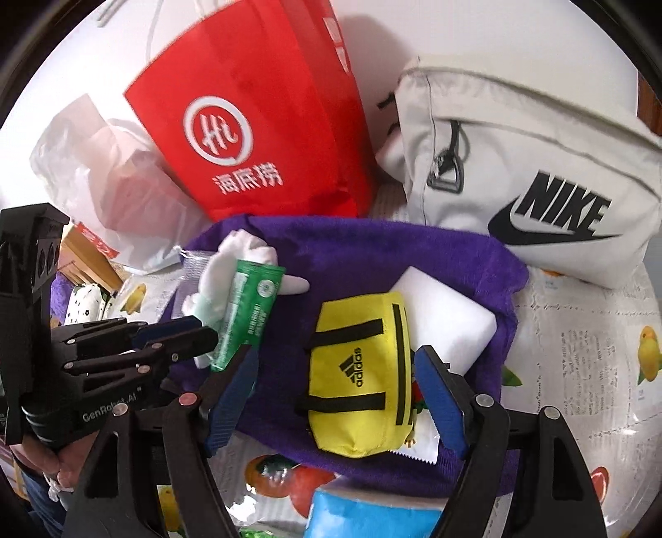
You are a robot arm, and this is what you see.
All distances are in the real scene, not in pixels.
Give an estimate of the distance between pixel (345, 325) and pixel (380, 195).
21 cm.
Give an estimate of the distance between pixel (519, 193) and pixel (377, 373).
17 cm.
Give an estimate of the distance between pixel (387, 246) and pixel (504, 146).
14 cm.
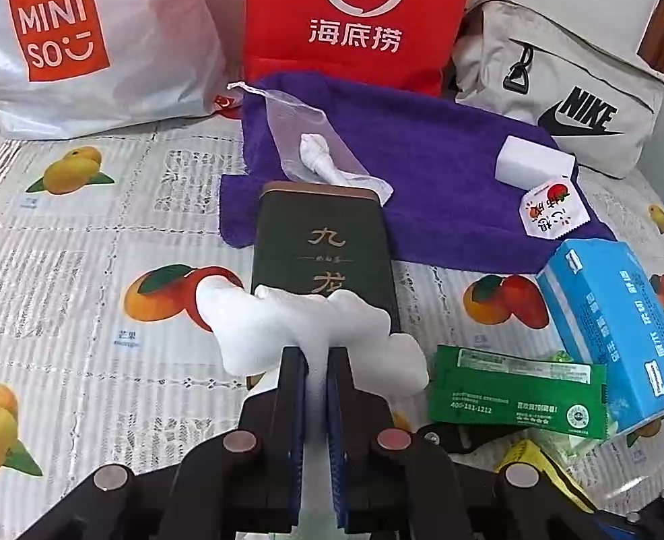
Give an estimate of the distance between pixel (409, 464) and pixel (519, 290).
29 cm.
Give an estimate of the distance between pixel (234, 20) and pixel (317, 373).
48 cm.
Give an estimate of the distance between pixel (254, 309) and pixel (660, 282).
48 cm.
